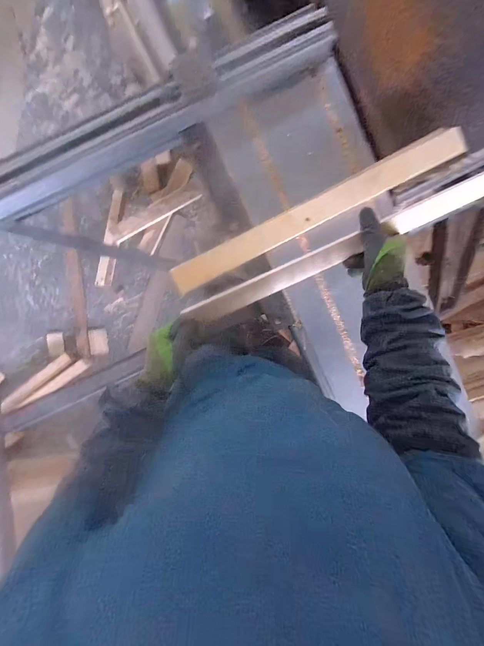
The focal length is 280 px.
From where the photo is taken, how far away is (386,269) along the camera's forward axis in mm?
448

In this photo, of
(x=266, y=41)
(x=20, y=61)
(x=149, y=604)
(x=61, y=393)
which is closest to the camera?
(x=149, y=604)

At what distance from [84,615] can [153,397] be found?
25.3cm

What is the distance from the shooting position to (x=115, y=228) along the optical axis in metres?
1.405

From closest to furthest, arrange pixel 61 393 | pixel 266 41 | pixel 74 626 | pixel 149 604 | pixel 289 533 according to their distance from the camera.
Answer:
pixel 74 626, pixel 149 604, pixel 289 533, pixel 266 41, pixel 61 393

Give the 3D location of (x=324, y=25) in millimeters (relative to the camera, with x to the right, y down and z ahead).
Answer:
(173, -625, 590)

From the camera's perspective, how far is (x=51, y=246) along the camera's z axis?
153.1 centimetres

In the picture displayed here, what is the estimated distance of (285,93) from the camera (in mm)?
609

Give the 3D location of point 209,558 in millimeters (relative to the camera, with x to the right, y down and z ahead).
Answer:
(-38, 278, 331)

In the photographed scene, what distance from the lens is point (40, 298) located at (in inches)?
61.83

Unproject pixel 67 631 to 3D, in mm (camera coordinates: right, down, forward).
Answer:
(-156, 277, 252)

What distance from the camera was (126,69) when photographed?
1568 millimetres

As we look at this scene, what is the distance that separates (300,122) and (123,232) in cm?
107.1

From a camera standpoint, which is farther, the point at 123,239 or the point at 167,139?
the point at 123,239

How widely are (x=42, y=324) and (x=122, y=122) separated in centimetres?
138.6

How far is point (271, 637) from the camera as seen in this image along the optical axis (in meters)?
0.289

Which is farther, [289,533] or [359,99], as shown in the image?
[359,99]

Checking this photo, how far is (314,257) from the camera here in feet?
1.642

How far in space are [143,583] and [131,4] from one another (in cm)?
258.3

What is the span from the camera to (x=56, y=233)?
1.527 meters

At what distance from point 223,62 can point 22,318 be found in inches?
63.13

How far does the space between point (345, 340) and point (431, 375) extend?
0.286 metres

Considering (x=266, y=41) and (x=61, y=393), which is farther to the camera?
(x=61, y=393)
